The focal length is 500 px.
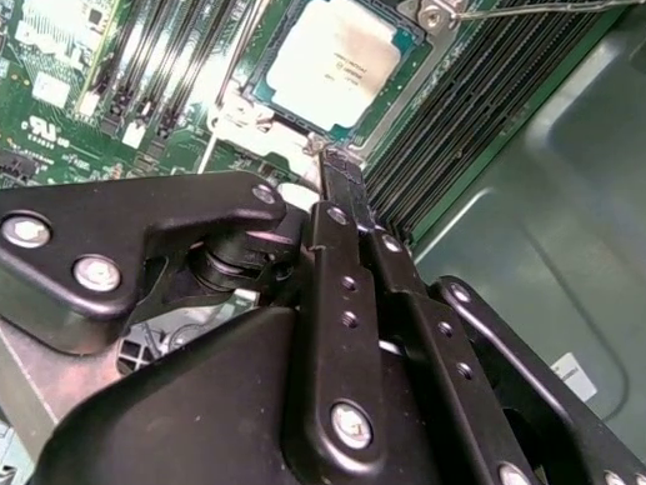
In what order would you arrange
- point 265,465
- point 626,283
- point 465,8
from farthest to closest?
1. point 465,8
2. point 626,283
3. point 265,465

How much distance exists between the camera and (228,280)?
4.41 inches

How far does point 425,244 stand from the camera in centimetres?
25.4

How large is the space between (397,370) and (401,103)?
0.474 ft

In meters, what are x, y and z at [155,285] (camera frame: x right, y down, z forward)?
(-0.034, 0.009, 0.099)

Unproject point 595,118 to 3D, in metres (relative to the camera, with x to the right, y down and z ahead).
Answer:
(0.107, -0.049, 0.199)

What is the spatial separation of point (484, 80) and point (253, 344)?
0.172m

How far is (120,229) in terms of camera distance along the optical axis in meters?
0.080

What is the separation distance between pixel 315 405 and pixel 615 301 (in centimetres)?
13.2

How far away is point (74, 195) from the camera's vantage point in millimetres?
80

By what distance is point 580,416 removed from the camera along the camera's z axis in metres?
0.101

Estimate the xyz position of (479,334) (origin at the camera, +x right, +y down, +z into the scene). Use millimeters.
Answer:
(35, 21, 114)

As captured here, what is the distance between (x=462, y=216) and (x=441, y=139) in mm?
41

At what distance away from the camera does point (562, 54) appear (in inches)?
7.99

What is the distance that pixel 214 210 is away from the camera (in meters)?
0.100

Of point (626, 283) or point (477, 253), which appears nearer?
point (626, 283)

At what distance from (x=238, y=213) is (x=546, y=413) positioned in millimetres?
74

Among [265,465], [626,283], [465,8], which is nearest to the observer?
[265,465]

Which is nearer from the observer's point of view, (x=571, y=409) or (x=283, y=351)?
(x=283, y=351)

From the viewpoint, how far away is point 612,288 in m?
0.163

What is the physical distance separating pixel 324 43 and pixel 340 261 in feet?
0.375

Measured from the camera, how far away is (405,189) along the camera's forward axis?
235 millimetres

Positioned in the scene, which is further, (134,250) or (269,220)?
(269,220)
